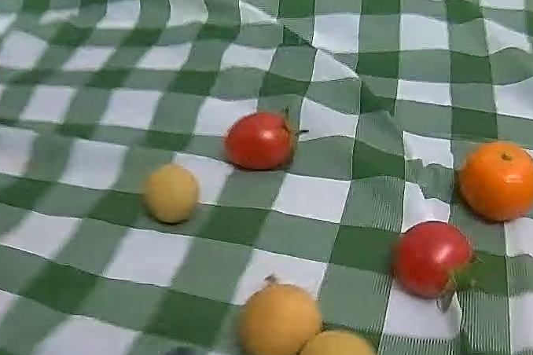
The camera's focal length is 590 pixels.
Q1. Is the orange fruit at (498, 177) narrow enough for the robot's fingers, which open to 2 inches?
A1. Yep.

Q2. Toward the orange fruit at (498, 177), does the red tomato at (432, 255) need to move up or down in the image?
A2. Up.

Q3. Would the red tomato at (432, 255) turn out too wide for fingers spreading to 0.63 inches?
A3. Yep.

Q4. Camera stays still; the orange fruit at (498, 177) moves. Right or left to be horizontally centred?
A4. Left.

